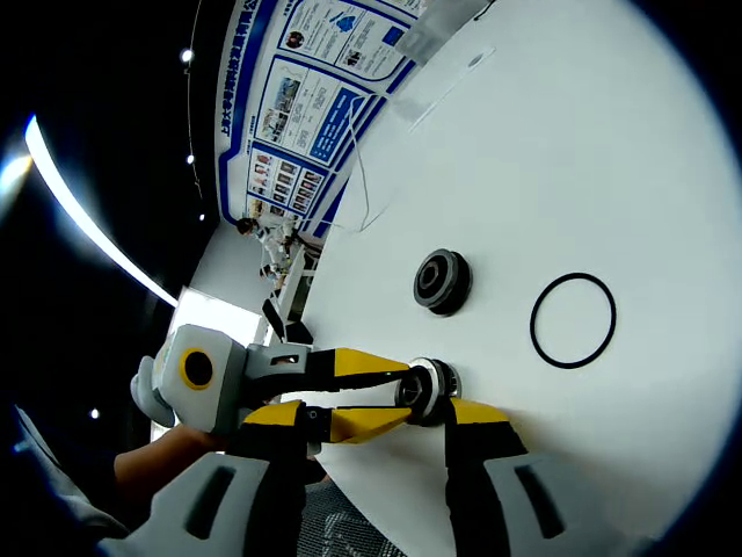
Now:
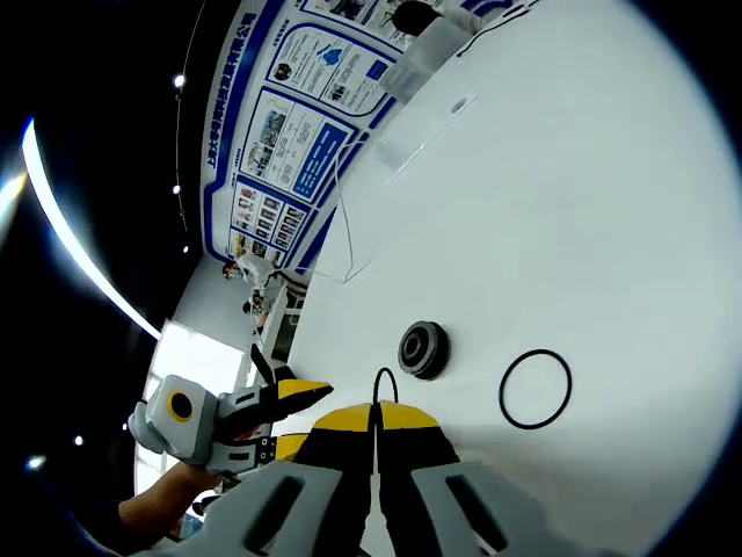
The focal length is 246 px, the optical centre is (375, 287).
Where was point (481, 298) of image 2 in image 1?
[506, 225]
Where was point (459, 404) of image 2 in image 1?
[482, 342]
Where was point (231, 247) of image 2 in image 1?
[248, 213]
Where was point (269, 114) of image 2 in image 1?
[283, 81]
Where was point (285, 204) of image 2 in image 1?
[302, 169]
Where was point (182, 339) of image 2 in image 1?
[199, 305]
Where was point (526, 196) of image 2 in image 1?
[549, 127]
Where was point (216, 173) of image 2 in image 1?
[230, 141]
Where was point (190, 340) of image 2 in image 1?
[207, 305]
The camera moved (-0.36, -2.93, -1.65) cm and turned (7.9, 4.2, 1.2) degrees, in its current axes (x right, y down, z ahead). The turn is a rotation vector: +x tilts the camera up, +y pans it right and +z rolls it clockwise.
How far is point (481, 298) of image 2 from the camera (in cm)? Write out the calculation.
Same point in image 1: (506, 225)
Lens distortion: too large to triangulate
Depth ~ 16.3 cm
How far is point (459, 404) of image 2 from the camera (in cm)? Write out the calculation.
Same point in image 1: (482, 342)
Lens distortion: too large to triangulate
Depth ~ 14.0 cm
